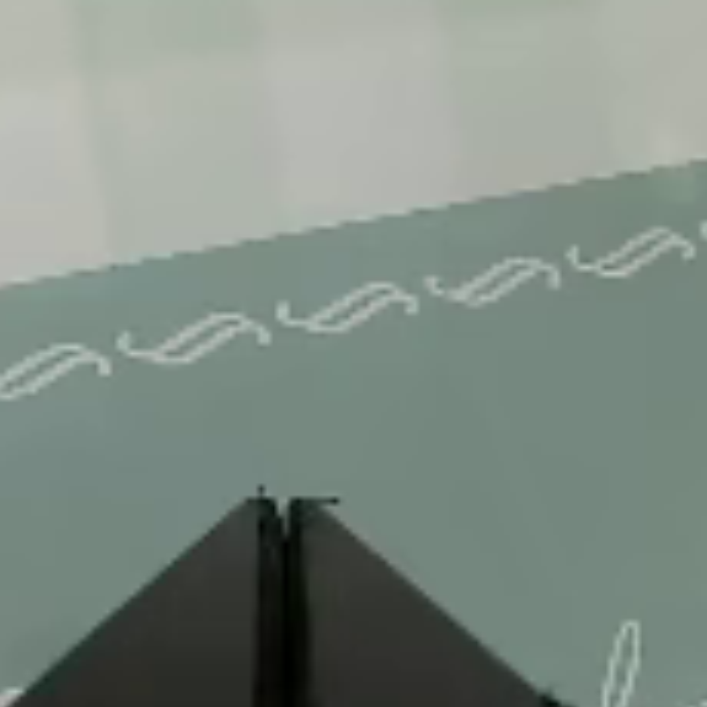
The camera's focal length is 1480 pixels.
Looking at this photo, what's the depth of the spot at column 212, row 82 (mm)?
Its depth is about 302 millimeters.
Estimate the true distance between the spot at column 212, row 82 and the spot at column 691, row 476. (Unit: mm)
148 millimeters or so.
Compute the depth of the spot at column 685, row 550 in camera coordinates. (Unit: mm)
Its depth is about 358 millimeters.
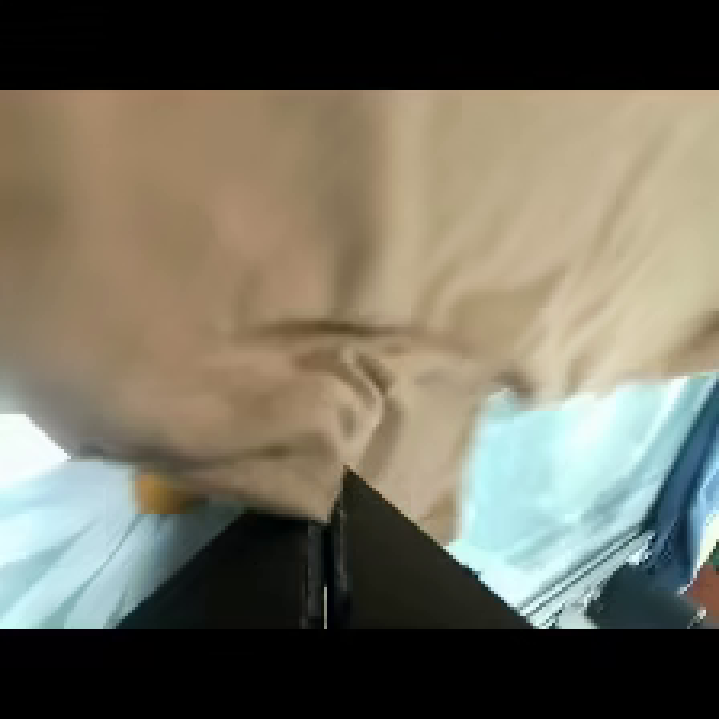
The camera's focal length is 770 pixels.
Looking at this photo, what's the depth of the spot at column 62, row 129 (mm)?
Its depth is about 139 millimeters.
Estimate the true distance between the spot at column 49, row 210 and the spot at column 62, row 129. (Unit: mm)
15 millimeters or so.
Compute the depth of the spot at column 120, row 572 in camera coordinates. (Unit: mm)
Its depth is about 209 millimeters.
